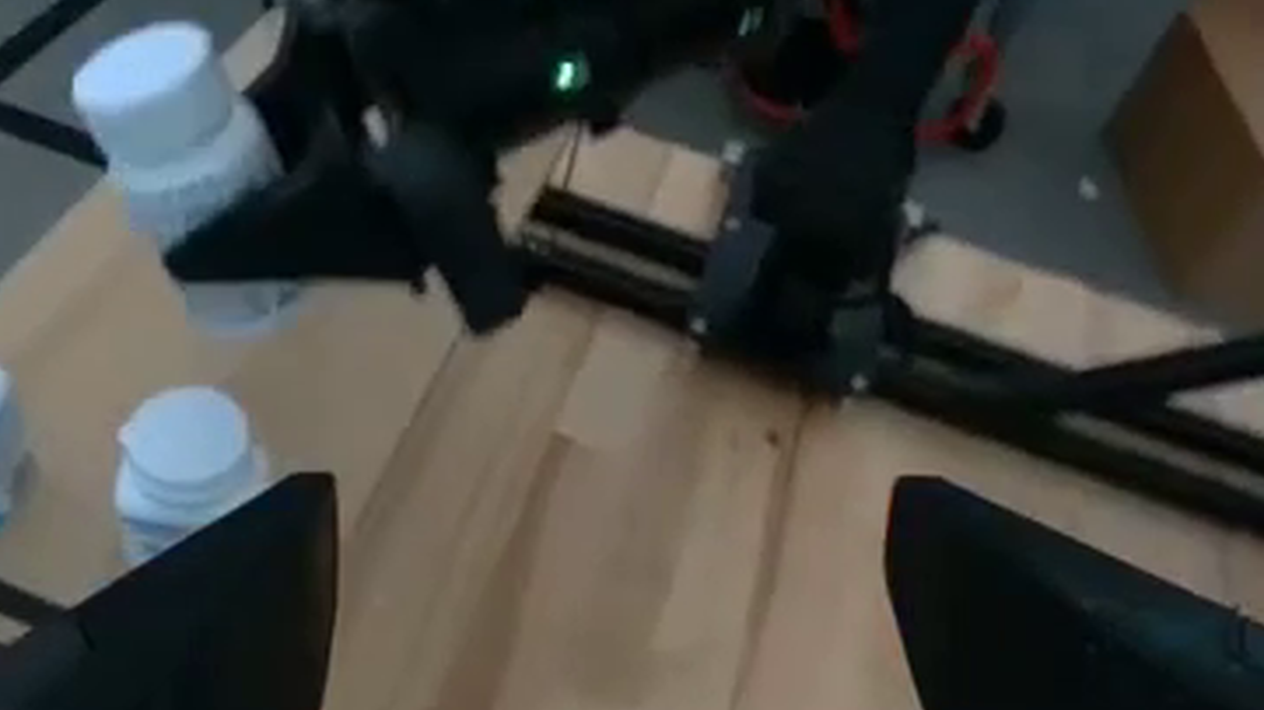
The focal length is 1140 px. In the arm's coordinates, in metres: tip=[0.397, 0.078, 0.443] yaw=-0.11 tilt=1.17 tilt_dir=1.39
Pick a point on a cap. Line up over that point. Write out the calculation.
Cap: at (152, 89)
Where the gripper would land: below the image
Offset right in the image ~ -0.102 m
Offset up in the image ~ 0.210 m
Image right, in the arm's axes = (cos(yaw), sin(yaw)) = (cos(-0.11), sin(-0.11)) = (0.994, -0.110)
Image up, in the arm's axes = (-sin(yaw), cos(yaw)) = (0.110, 0.994)
Move = offset right * image right + offset up * image up = -0.102 * (0.994, -0.110) + 0.210 * (0.110, 0.994) = (-0.078, 0.220) m
New position = tip + move = (0.397, 0.078) + (-0.078, 0.220) = (0.319, 0.298) m
Distance to move = sqrt((-0.078)**2 + 0.220**2) = 0.233 m
Lined up to begin with (within 0.02 m)? 0.233 >= 0.02, so no
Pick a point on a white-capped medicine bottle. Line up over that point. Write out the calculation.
White-capped medicine bottle: at (190, 456)
Where the gripper would land: below the image
Offset right in the image ~ -0.087 m
Offset up in the image ~ 0.170 m
Image right, in the arm's axes = (cos(yaw), sin(yaw)) = (cos(-0.11), sin(-0.11)) = (0.994, -0.110)
Image up, in the arm's axes = (-sin(yaw), cos(yaw)) = (0.110, 0.994)
Move = offset right * image right + offset up * image up = -0.087 * (0.994, -0.110) + 0.170 * (0.110, 0.994) = (-0.068, 0.179) m
New position = tip + move = (0.397, 0.078) + (-0.068, 0.179) = (0.329, 0.257) m
Distance to move = sqrt((-0.068)**2 + 0.179**2) = 0.191 m
Lined up to begin with (within 0.02 m)? 0.191 >= 0.02, so no
